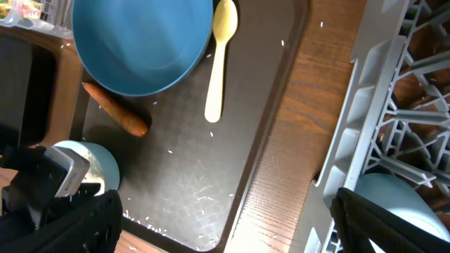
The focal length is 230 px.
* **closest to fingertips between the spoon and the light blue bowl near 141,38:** the spoon
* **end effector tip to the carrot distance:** 271 mm
